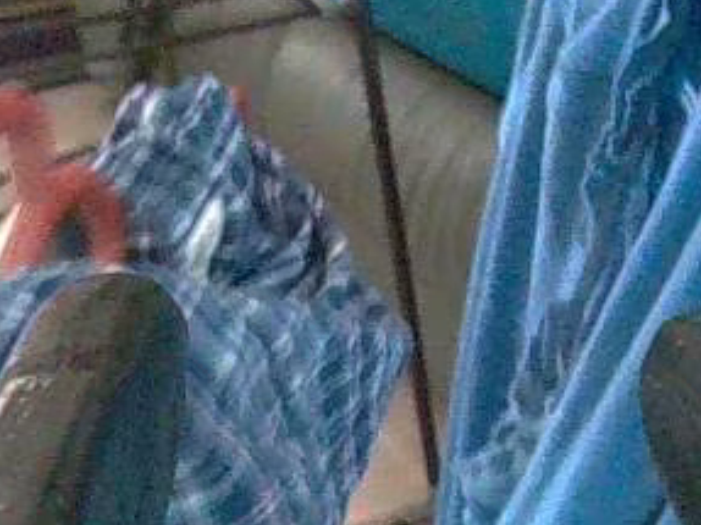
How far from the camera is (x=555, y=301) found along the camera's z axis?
0.373 meters

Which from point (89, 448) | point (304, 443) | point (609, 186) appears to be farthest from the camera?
point (609, 186)

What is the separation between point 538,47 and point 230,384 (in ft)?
0.645

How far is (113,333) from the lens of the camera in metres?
0.084

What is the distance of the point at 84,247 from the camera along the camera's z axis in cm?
25.0

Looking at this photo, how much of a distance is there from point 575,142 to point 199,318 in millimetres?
167

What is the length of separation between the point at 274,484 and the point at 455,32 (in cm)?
71.9

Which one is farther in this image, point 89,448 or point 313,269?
point 313,269

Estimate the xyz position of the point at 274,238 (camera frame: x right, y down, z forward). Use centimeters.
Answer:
(-2.1, -0.7, 28.6)

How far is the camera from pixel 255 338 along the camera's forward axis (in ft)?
0.830

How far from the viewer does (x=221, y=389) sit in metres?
0.234

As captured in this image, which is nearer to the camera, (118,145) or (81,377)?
(81,377)

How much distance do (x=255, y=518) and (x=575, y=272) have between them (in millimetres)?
176

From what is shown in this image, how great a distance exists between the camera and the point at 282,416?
25.6cm

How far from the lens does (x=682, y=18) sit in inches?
11.86

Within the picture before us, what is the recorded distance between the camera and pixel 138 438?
8.0 cm

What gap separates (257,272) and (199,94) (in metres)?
0.058

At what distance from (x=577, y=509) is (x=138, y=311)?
30.1cm

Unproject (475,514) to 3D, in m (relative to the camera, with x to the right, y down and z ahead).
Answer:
(0.055, 0.111, 0.437)

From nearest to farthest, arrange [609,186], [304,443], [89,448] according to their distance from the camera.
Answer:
[89,448], [304,443], [609,186]

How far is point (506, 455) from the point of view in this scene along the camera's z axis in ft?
1.366

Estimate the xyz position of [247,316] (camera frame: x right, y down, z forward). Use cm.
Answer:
(-2.6, 1.4, 25.6)
